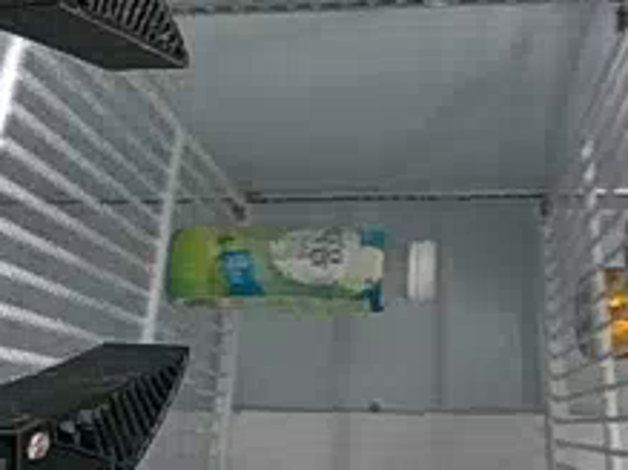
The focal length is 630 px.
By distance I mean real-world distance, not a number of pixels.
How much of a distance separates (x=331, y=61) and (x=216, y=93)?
0.089m

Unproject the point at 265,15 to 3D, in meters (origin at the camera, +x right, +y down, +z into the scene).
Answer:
(-0.025, -0.117, 0.331)

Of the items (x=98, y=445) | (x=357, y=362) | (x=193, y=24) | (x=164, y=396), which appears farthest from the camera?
(x=357, y=362)

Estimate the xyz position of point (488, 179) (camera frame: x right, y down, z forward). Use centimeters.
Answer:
(15.0, -4.8, 51.7)

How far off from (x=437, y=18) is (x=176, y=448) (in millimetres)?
418

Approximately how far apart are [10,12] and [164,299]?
32.7cm

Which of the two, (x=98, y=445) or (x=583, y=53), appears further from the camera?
(x=583, y=53)

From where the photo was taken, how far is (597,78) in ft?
1.189

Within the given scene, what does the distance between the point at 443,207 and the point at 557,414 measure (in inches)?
8.27

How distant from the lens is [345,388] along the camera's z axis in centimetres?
56.7

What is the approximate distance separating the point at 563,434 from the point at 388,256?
0.754 feet

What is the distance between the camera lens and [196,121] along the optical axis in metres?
0.457

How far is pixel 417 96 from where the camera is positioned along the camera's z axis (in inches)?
15.76

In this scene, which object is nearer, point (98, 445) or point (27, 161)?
point (98, 445)

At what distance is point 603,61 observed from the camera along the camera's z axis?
1.130 ft

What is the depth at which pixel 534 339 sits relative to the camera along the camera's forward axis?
54.7 cm

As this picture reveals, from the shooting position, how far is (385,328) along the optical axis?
0.574 meters

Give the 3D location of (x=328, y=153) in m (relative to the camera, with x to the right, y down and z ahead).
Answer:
(0.013, -0.065, 0.495)

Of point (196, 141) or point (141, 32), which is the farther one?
point (196, 141)

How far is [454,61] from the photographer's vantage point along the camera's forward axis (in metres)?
0.357

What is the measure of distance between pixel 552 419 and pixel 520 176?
0.667ft

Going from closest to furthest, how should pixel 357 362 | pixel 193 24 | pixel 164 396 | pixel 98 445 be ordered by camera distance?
pixel 98 445 → pixel 164 396 → pixel 193 24 → pixel 357 362

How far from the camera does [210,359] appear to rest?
22.68 inches
